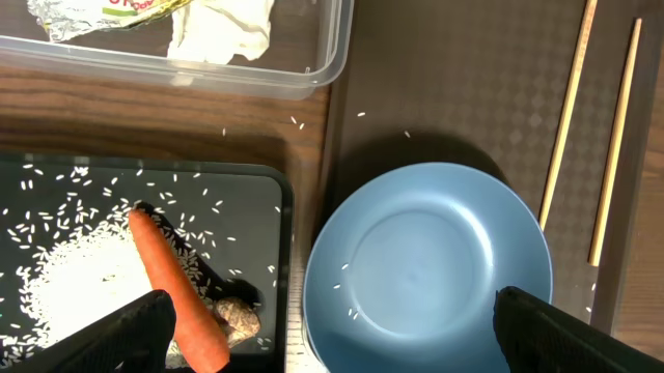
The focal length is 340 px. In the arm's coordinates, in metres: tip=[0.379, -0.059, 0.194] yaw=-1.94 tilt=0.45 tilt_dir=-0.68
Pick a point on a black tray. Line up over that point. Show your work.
Black tray: pixel (252, 188)
Spot straight below the gripper: (299, 219)
Gap right in the image ≈ -0.040 m
Gap up in the image ≈ 0.028 m
Image right, in the arm's axes = (cos(yaw), sin(yaw)) = (cos(-1.94), sin(-1.94)) = (-0.361, -0.933)
Image up, in the arm's axes = (-sin(yaw), cos(yaw)) = (0.933, -0.361)
Move = gap right * image right + gap up * image up = -0.040 * (-0.361, -0.933) + 0.028 * (0.933, -0.361) = (0.041, 0.027) m
New position = tip + move = (0.379, -0.059) + (0.041, 0.027) = (0.420, -0.032) m
Distance to move = sqrt(0.041^2 + 0.027^2) = 0.049 m
Lined up before the move (within 0.02 m)? 0.049 >= 0.02, so no
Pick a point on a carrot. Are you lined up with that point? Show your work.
Carrot: pixel (199, 335)
Spot straight below the gripper: (299, 219)
Gap right in the image ≈ -0.074 m
Gap up in the image ≈ -0.078 m
Image right, in the arm's axes = (cos(yaw), sin(yaw)) = (cos(-1.94), sin(-1.94)) = (-0.361, -0.933)
Image up, in the arm's axes = (-sin(yaw), cos(yaw)) = (0.933, -0.361)
Move = gap right * image right + gap up * image up = -0.074 * (-0.361, -0.933) + (-0.078) * (0.933, -0.361) = (-0.046, 0.097) m
New position = tip + move = (0.379, -0.059) + (-0.046, 0.097) = (0.333, 0.038) m
Distance to move = sqrt((-0.046)^2 + 0.097^2) = 0.107 m
Lined up (within 0.02 m)? 0.107 >= 0.02, so no
